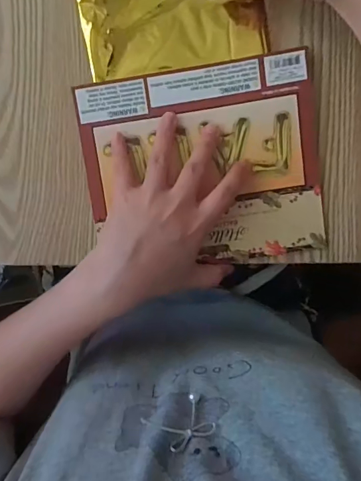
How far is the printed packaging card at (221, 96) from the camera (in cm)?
35.5
